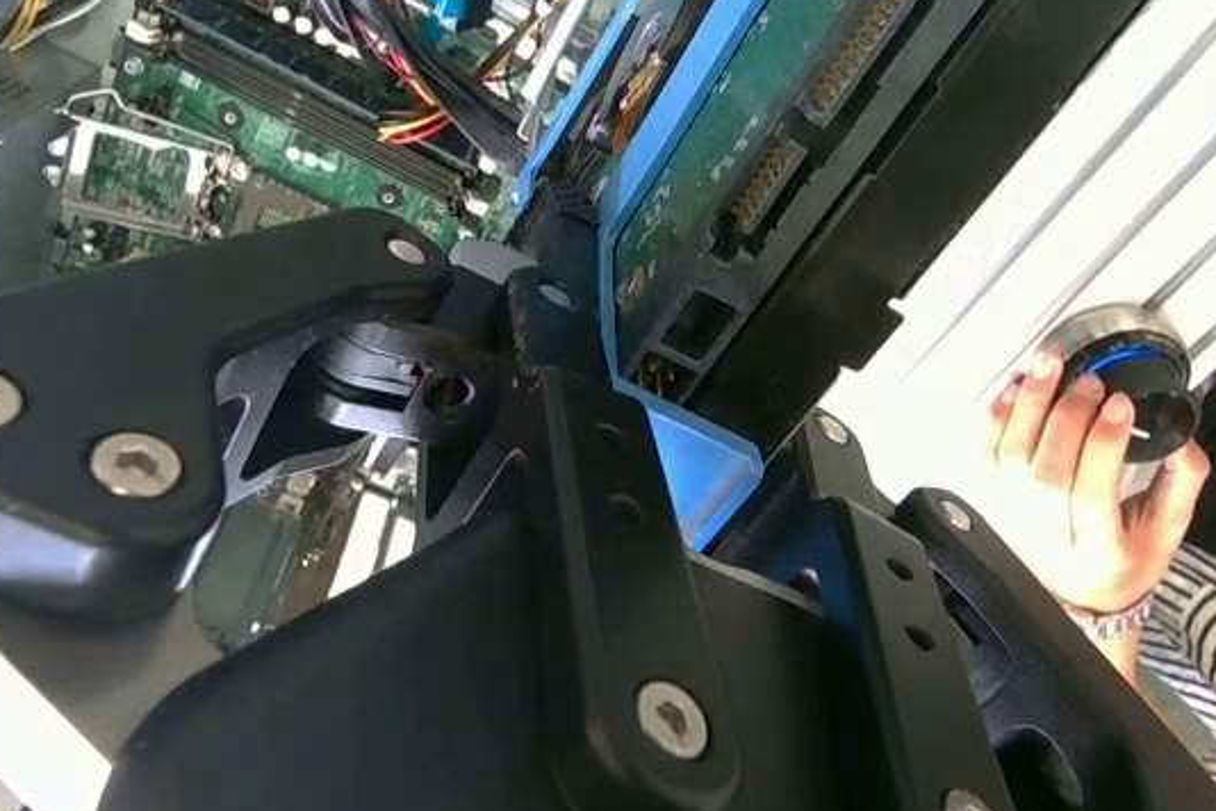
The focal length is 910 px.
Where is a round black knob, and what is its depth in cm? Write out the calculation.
Location: (1123, 345)
Opposite edges: (1077, 316), (1189, 436)
Apparent size = √((1189 - 1077)² + (436 - 316)²) = 164 px
True size ≈ 7.4 cm
Distance from the camera = focal length · true size / apparent size = 910 · 7.4 / 164 = 41.1 cm
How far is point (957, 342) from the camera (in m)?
0.459
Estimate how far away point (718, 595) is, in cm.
8.6
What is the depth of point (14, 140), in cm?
34.0
